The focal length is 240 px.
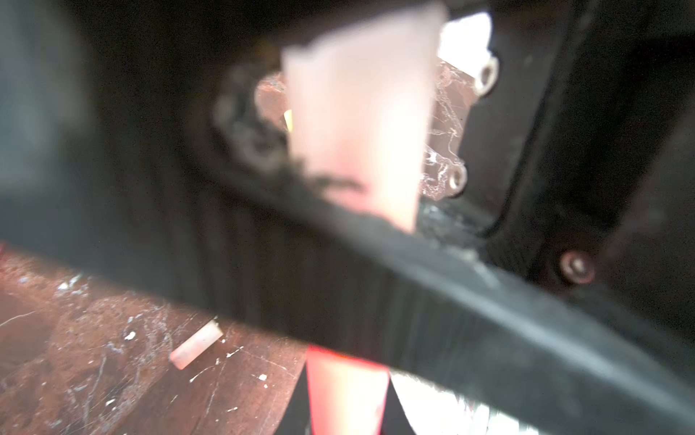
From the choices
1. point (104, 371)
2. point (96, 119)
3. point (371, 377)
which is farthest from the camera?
point (104, 371)

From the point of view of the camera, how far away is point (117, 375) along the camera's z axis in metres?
0.190

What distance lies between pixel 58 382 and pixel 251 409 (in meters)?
0.142

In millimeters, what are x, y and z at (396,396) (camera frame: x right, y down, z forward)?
(14, 46, 67)

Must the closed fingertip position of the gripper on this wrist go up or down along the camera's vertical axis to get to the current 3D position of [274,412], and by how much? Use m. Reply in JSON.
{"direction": "down", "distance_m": 0.099}

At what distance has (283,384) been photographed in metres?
0.209

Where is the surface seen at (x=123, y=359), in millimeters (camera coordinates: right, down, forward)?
(-179, 107, 195)

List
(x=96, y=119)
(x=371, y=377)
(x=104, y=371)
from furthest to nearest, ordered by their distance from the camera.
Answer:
1. (x=104, y=371)
2. (x=371, y=377)
3. (x=96, y=119)

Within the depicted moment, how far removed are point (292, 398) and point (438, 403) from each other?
21.8cm

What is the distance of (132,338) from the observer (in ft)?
0.662

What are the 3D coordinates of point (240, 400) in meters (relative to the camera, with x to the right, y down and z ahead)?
(-0.087, 0.140, 0.198)

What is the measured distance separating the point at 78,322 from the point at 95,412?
0.222 ft

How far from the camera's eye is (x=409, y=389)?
0.733ft

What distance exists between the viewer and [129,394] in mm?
186

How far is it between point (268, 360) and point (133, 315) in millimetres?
121

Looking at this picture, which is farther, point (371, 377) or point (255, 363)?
point (255, 363)

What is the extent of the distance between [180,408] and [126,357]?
0.059 m

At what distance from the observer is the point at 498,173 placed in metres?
0.050

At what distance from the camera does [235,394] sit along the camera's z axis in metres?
0.199

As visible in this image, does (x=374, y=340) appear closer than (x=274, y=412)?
Yes

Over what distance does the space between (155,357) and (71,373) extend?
55mm

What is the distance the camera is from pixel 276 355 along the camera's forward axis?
0.217 metres

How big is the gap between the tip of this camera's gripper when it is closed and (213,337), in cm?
16.7

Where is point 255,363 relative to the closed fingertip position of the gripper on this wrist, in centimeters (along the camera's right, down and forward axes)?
(-7.8, 6.8, 11.7)

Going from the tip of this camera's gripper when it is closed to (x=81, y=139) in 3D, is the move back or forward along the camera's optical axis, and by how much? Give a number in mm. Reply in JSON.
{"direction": "back", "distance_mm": 69}

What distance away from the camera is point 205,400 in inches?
7.63

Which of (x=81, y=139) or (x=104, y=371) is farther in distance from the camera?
(x=104, y=371)
